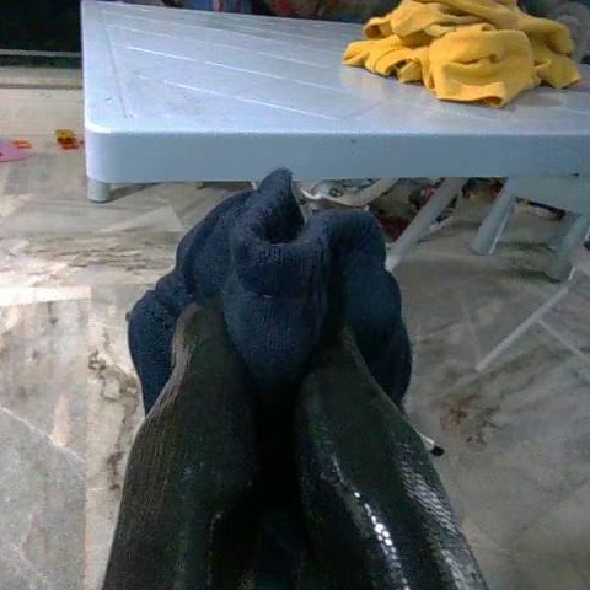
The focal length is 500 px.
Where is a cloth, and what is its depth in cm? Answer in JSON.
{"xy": [473, 49], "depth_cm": 51.2}
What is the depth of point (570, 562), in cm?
88.5
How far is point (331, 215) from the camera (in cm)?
8.6
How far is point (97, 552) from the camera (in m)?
0.808
